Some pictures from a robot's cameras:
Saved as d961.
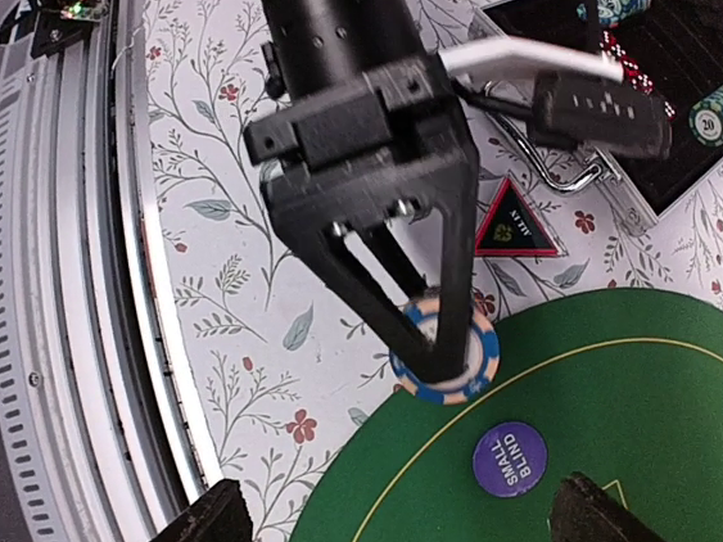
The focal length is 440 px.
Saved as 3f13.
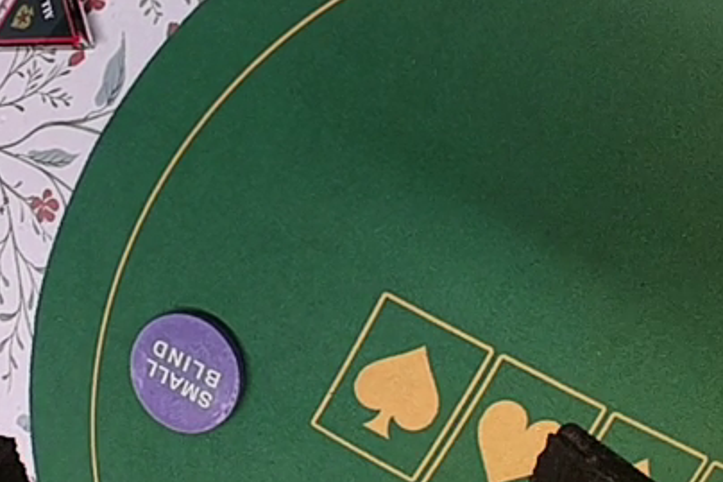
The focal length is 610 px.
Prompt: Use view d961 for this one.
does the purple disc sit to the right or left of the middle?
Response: Right

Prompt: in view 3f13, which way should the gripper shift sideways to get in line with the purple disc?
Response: Left

